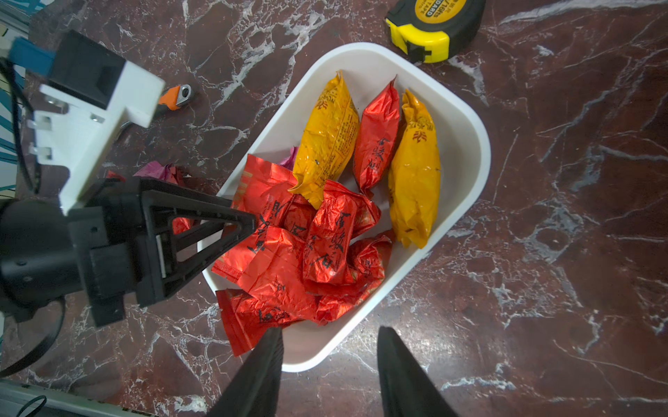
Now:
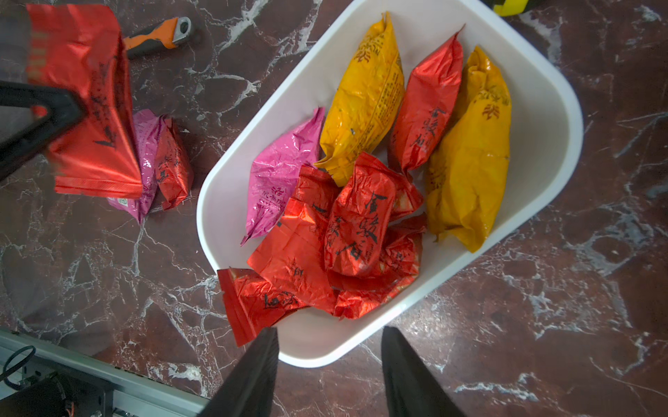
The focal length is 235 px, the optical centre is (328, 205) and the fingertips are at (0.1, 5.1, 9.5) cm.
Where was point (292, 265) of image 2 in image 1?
[275, 282]
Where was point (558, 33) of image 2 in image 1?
[479, 71]
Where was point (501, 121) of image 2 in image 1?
[429, 142]
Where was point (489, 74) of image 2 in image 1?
[417, 109]
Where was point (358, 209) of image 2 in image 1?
[331, 227]
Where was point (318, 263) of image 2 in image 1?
[298, 278]
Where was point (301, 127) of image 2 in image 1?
[283, 163]
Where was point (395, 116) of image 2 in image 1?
[353, 147]
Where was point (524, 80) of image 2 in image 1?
[445, 110]
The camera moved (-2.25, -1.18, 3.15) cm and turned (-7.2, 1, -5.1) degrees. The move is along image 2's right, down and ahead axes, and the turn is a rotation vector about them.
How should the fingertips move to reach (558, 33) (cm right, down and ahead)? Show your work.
Match in image 1: (479, 71)
Lens distortion: small
With the camera's turn undone = (479, 71) rotated by (7.2, -1, 5.1) degrees = (499, 46)
Parallax in x = 499 - 558 = -59 px
Pixels from centre = 499 - 328 = 171 px
Depth = (focal length * move right - pixels from centre * move ahead) / parallax = (235 * (-2.25) - 171 * 3.15) / (-59) = (-528.75 - 538.65) / (-59) = -1067.4 / (-59) = 18.1 cm
Right of the camera: about 17.8 cm
Down from the camera: about -12.3 cm
Offset = (right, down, depth) - fingertips = (17.8, -12.3, 18.1) - (0.1, 5.1, 9.5) = (17.7, -17.4, 8.6) cm
Would closing now pinch that exact spot? no
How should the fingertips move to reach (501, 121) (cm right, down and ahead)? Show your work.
Match in image 1: (429, 142)
Lens distortion: small
With the camera's turn undone = (429, 142) rotated by (7.2, -1, 5.1) degrees = (435, 119)
Parallax in x = 435 - 501 = -66 px
Pixels from centre = 435 - 328 = 107 px
Depth = (focal length * move right - pixels from centre * move ahead) / parallax = (235 * (-2.25) - 107 * 3.15) / (-66) = (-528.75 - 337.05) / (-66) = -865.8 / (-66) = 13.1 cm
Right of the camera: about 9.7 cm
Down from the camera: about -4.4 cm
Offset = (right, down, depth) - fingertips = (9.7, -4.4, 13.1) - (0.1, 5.1, 9.5) = (9.6, -9.5, 3.6) cm
Would closing now pinch that exact spot? no
